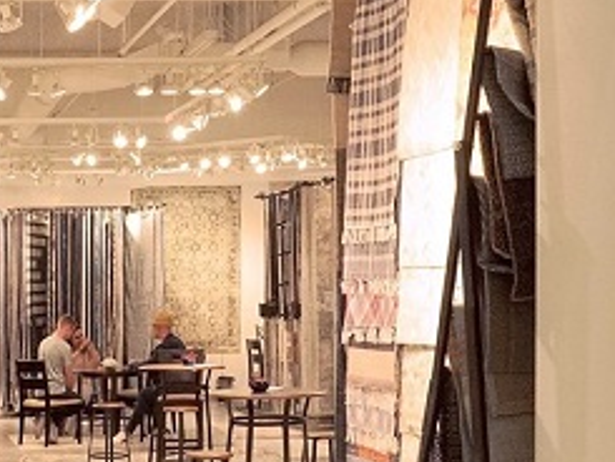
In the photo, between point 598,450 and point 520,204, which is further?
point 520,204

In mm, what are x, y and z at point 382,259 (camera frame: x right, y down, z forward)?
(265, 104, 5832)

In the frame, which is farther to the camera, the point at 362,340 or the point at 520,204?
the point at 362,340

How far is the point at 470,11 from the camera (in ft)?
16.6

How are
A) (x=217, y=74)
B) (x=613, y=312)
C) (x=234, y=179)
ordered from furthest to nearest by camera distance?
(x=234, y=179) > (x=217, y=74) > (x=613, y=312)

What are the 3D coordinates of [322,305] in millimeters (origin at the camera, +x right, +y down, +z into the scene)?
(154, 783, 17139)

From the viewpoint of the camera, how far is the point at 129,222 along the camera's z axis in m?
19.2

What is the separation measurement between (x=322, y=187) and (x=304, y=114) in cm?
213

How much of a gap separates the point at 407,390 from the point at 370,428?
566 millimetres

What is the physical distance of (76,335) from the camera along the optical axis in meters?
17.3

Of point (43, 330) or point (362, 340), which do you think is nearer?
point (362, 340)

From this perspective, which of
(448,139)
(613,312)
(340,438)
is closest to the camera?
(613,312)

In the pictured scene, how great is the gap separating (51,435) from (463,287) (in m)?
13.1

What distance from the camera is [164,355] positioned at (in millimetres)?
16187

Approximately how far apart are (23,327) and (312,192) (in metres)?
3.95

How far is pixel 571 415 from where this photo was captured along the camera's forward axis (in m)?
3.72

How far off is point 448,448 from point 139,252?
1489 centimetres

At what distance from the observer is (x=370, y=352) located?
5900mm

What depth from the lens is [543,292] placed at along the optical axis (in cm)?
387

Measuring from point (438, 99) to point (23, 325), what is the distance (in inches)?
557

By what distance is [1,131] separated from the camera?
1828 centimetres

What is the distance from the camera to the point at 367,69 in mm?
6121

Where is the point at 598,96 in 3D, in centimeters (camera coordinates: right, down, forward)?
(62, -29, 362)
